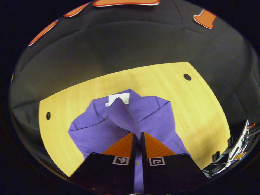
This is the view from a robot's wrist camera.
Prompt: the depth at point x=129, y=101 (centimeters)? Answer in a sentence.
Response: Point x=129, y=101 has a depth from the camera of 36.6 centimeters.

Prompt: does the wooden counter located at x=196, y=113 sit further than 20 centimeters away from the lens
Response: Yes.

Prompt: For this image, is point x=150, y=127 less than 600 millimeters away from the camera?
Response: Yes.

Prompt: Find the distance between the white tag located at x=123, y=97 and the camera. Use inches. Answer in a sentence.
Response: The depth of the white tag located at x=123, y=97 is 14.9 inches.

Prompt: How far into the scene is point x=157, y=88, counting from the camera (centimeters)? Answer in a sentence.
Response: The camera is separated from point x=157, y=88 by 40.3 centimeters.

